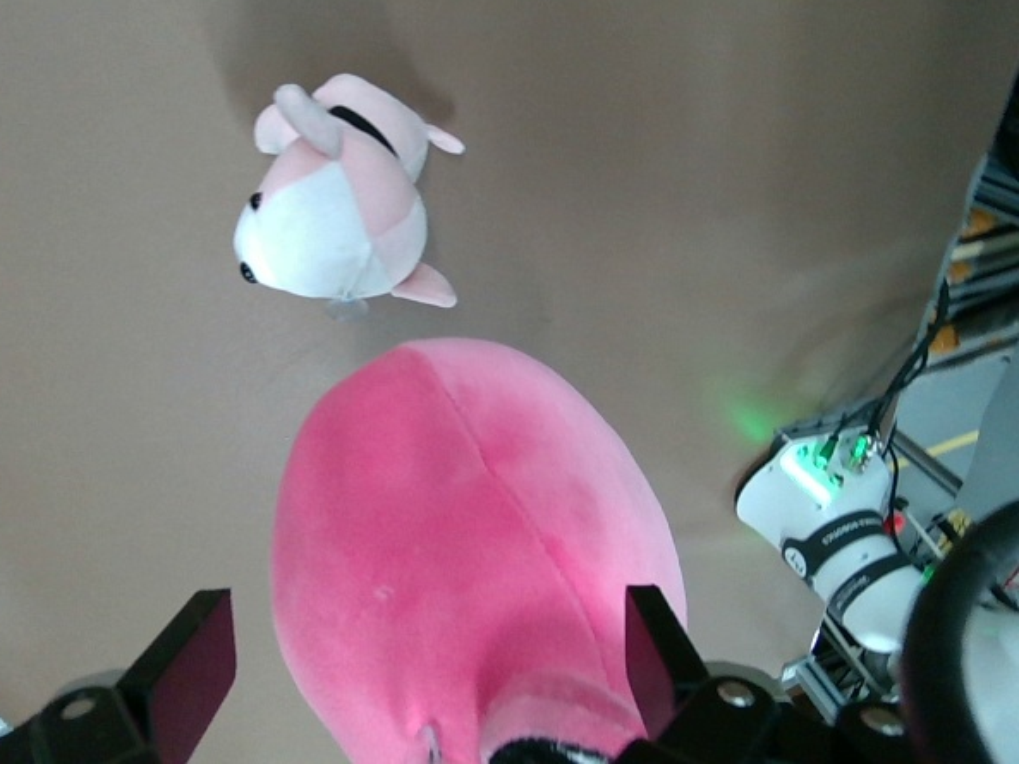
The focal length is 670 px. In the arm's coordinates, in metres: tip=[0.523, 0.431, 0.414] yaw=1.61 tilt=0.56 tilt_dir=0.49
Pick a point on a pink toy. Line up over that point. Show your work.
Pink toy: at (334, 224)
Going straight down, the gripper lands at: (323, 207)
Offset right in the picture ≈ 0.004 m
Offset up in the picture ≈ -0.009 m
Picture right, in the arm's axes = (cos(yaw), sin(yaw)) = (cos(1.61), sin(1.61)) = (-0.039, 0.999)
Picture up, in the arm's axes = (-sin(yaw), cos(yaw)) = (-0.999, -0.039)
Move = offset right · picture right + offset up · picture up = 0.004 · (-0.039, 0.999) + (-0.009) · (-0.999, -0.039) = (0.009, 0.004) m
New position = tip + move = (0.523, 0.431) + (0.009, 0.004) = (0.532, 0.435) m
Distance to move = √(0.009² + 0.004²) = 0.010 m
Lined up before the move (within 0.02 m)? 0.010 < 0.02, so yes
